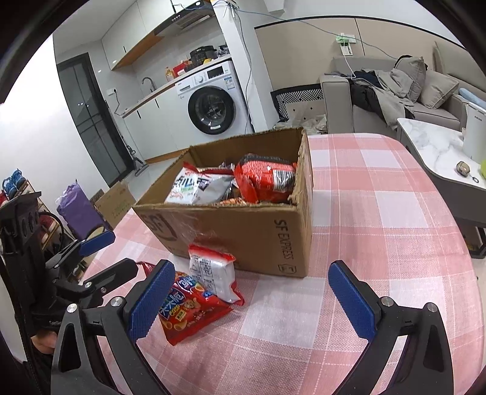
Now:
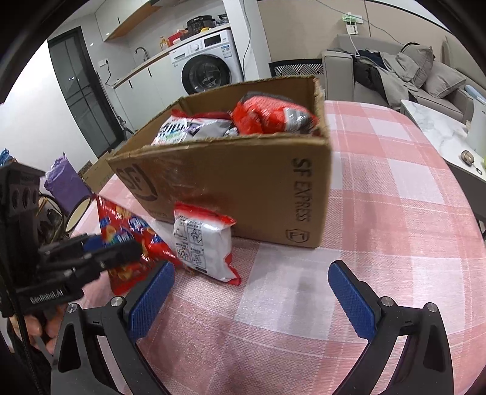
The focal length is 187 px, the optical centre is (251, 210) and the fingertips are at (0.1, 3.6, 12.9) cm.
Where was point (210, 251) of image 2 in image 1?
[218, 281]
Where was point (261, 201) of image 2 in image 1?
[257, 246]
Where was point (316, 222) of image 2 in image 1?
[298, 259]
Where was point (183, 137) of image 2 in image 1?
[195, 192]
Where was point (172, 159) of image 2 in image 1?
[189, 215]
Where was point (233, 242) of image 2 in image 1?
[236, 273]
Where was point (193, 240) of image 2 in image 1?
[205, 273]
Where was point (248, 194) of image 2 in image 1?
[247, 241]
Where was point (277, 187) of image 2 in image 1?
[266, 237]
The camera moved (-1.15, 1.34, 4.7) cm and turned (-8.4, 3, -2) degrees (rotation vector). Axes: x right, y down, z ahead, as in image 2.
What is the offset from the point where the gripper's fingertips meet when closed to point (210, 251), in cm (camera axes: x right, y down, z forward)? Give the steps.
In image 1: (218, 281)
Lens distortion: small
Without the rotation = (218, 281) rotated by (8.4, -3, 2) degrees = (208, 250)
Parallax in x = 208 - 210 = -2 px, too small to triangulate
Depth by eye: about 14.0 cm
Right of the camera = (x - centre x) * depth / focal length = (210 - 251) * 14.0 / 187 = -3.1 cm
Down from the camera = (y - centre y) * depth / focal length = (251 - 210) * 14.0 / 187 = 3.1 cm
From the fingertips = (right, down, depth) - fingertips = (-3.1, 3.1, 14.0) - (0.1, 3.6, 12.9) = (-3.2, -0.5, 1.1) cm
Would closing now pinch that exact spot? maybe
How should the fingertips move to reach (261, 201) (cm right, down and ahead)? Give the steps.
In image 1: (257, 246)
Lens distortion: small
Without the rotation = (257, 246) rotated by (8.4, -3, 2) degrees = (246, 218)
Parallax in y = 218 - 201 = 17 px
Pixels from centre = 218 - 210 = 8 px
Depth = (focal length * move down - pixels from centre * move ahead) / parallax = (187 * 1.34 - 8 * 4.7) / 17 = (250.58 - 37.6) / 17 = 212.98 / 17 = 12.5 cm
Right of the camera = (x - centre x) * depth / focal length = (261 - 251) * 12.5 / 187 = 0.7 cm
Down from the camera = (y - centre y) * depth / focal length = (201 - 210) * 12.5 / 187 = -0.6 cm
From the fingertips = (right, down, depth) - fingertips = (0.7, -0.6, 12.5) - (0.1, 3.6, 12.9) = (0.6, -4.2, -0.4) cm
Would closing now pinch that exact spot? no
